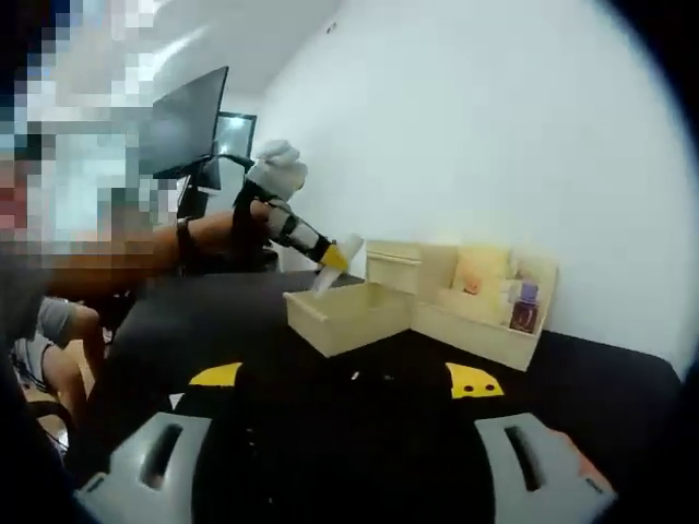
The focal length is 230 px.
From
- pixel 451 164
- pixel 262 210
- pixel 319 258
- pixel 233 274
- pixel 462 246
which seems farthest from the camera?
pixel 233 274

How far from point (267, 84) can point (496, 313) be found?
264.7 centimetres

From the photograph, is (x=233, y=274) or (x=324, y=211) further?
(x=324, y=211)

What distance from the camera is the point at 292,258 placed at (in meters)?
1.311

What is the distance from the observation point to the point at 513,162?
372mm

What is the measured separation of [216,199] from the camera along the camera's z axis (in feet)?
7.282

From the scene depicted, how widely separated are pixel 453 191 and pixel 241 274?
711 millimetres

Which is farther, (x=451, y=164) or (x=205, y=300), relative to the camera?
(x=451, y=164)

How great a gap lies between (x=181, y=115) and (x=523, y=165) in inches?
40.28

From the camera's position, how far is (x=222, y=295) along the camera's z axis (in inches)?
19.45

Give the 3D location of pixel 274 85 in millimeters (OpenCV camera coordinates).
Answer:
(-720, -1729, 1699)

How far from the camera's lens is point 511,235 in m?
0.400

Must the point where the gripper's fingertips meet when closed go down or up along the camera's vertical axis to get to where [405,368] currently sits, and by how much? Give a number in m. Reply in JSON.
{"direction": "down", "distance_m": 0.077}

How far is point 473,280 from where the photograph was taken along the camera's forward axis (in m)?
0.392

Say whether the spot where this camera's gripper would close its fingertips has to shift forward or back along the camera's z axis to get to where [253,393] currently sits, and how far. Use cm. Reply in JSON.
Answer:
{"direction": "forward", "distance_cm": 5.9}

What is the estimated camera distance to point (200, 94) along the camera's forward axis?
50.8 centimetres

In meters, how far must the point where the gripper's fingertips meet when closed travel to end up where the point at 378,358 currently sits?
0.174

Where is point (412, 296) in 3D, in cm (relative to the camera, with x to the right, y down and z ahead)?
(10.9, 5.9, 38.0)

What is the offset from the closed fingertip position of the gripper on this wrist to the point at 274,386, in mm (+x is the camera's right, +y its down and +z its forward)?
(-87, 74, 77)

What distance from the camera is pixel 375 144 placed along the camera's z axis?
0.725m

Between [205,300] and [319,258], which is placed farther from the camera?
[205,300]

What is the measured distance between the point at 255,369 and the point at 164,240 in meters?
0.195

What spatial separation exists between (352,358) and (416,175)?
1.722ft

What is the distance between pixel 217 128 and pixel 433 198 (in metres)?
2.677

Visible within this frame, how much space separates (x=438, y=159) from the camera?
1.763ft

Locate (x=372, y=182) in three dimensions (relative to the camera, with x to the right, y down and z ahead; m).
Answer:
(0.084, -0.266, 0.747)

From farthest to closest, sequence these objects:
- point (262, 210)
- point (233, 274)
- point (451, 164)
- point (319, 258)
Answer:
point (233, 274) > point (451, 164) > point (319, 258) > point (262, 210)
